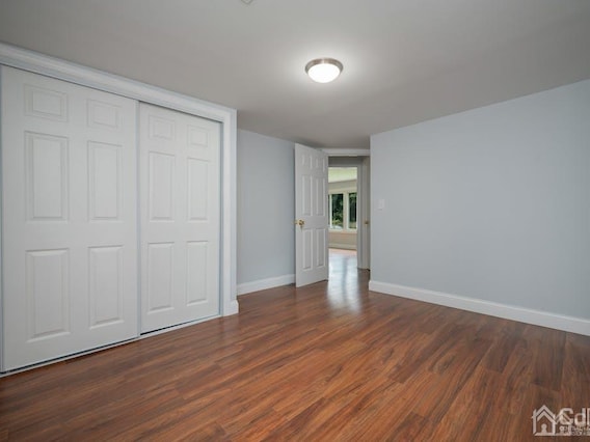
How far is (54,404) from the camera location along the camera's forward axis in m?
1.71

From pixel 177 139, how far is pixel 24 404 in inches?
89.2

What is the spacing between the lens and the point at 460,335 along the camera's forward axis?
248cm

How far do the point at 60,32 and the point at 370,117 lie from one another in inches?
115

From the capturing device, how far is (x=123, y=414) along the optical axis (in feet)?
5.22

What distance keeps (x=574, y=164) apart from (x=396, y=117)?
1.81 m

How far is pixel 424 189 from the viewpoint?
3.55 m

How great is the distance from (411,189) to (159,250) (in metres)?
3.13

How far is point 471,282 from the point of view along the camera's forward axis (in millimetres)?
3121

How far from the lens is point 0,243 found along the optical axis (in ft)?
6.67

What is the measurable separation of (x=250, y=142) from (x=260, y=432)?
354 centimetres

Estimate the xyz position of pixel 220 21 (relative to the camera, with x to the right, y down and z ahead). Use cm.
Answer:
(-47, -128, 179)

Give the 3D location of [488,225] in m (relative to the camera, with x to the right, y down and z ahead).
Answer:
(2.18, 0.05, 3.00)

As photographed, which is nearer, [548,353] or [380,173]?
[548,353]

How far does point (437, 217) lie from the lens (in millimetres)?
3422

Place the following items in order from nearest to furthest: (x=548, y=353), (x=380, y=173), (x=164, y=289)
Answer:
(x=548, y=353), (x=164, y=289), (x=380, y=173)

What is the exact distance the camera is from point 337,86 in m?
2.62

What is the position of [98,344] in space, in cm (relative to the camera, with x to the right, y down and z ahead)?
(-163, 103, 238)

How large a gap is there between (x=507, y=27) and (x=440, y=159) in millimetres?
1777

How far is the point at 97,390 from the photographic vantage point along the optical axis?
5.99 feet

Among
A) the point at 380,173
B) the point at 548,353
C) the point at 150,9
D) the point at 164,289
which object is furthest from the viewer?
the point at 380,173

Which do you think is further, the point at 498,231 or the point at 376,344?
the point at 498,231
